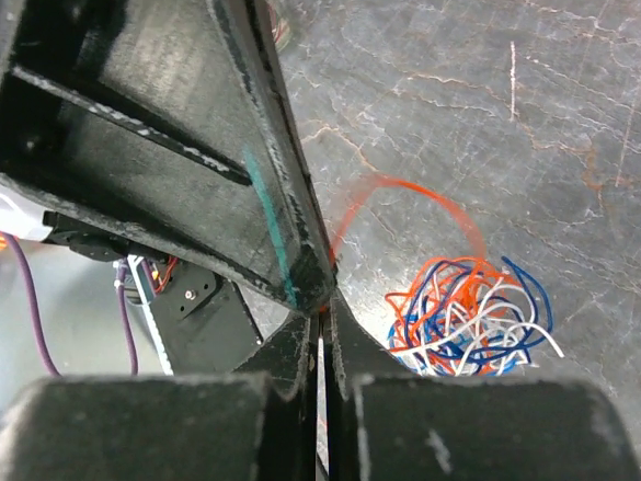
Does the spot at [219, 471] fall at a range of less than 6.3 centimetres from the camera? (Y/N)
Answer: Y
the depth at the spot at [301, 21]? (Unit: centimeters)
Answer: about 47.0 centimetres
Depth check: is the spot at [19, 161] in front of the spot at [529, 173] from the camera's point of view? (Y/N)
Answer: Y
